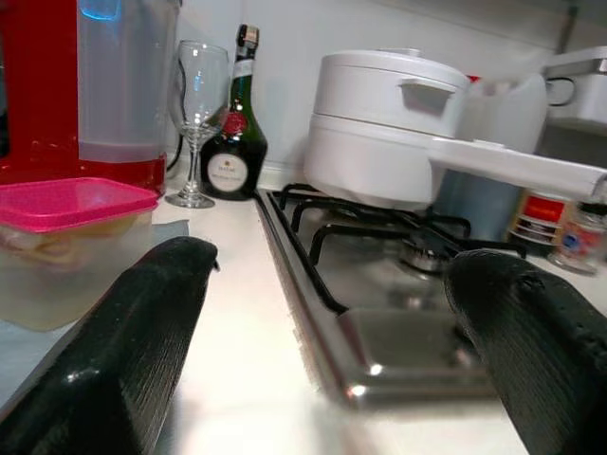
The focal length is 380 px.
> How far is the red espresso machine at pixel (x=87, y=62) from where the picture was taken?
0.381 m
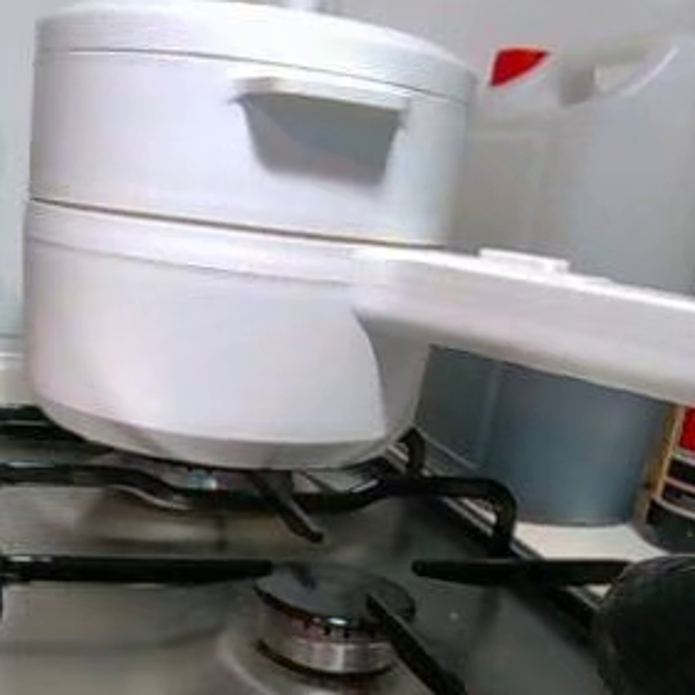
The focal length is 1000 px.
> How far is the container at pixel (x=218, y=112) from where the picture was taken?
0.363 m
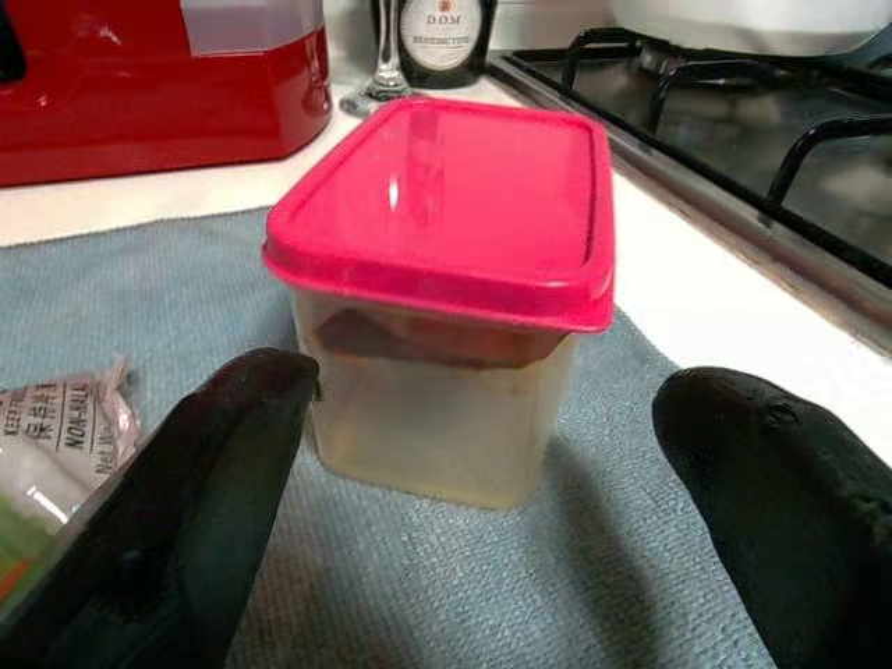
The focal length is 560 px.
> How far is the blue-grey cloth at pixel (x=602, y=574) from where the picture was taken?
0.117 m
